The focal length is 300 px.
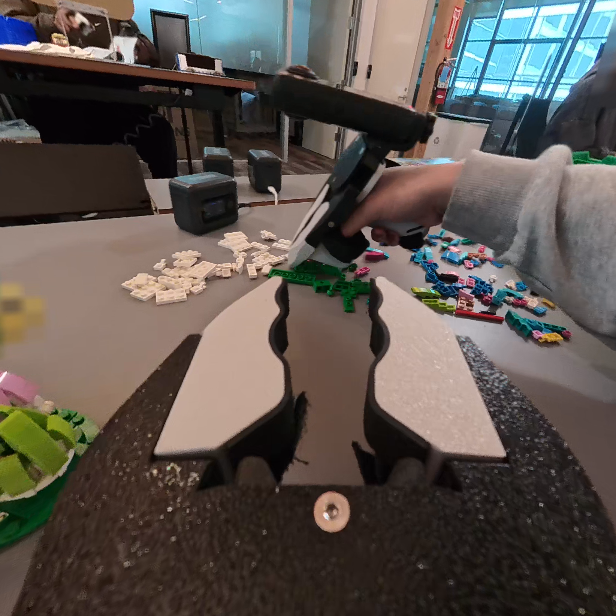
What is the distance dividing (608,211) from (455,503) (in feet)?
0.798

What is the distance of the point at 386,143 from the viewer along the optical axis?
9.38 inches

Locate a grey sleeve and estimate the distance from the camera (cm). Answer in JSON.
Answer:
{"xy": [572, 238], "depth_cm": 20.3}

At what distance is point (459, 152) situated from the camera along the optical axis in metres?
3.919

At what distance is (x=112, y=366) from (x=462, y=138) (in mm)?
4812

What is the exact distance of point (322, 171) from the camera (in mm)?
3809

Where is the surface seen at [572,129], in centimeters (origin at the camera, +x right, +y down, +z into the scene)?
(127.6, -86.5, 135.3)

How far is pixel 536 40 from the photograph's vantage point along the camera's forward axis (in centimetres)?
407.7

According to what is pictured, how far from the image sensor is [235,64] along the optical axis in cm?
330.7

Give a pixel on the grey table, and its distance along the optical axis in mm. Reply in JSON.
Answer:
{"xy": [85, 312], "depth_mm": 254}

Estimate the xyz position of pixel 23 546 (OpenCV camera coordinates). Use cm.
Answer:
(-11.6, 9.8, 13.5)

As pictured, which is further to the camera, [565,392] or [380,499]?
[565,392]

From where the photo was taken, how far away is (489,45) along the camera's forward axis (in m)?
4.469

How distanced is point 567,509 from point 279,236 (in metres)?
0.385

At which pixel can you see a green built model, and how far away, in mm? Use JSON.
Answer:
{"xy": [19, 449], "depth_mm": 123}

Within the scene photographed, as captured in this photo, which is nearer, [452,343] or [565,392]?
[452,343]

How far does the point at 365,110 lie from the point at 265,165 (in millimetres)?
337

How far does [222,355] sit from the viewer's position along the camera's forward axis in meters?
0.088

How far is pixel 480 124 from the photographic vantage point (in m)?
3.744

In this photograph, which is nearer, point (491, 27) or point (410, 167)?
point (410, 167)
